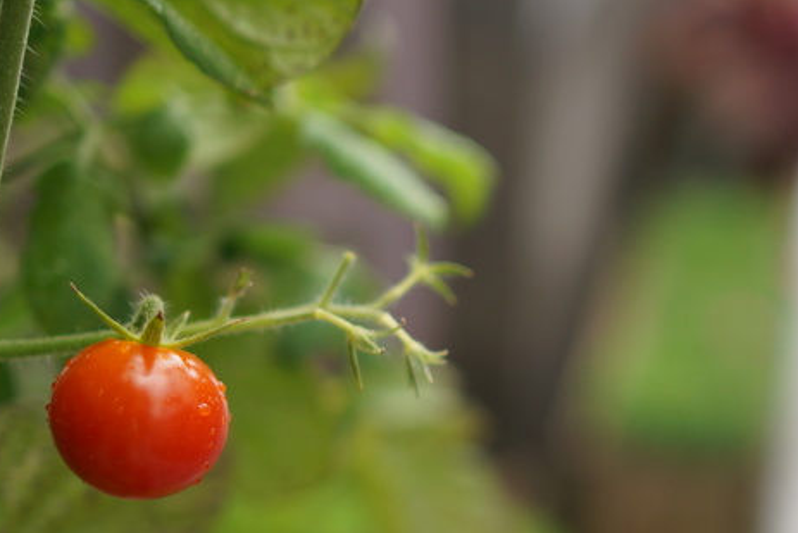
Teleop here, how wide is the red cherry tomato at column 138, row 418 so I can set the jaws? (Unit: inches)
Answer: 1.0in
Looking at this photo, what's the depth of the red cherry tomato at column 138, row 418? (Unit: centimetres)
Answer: 29.8cm
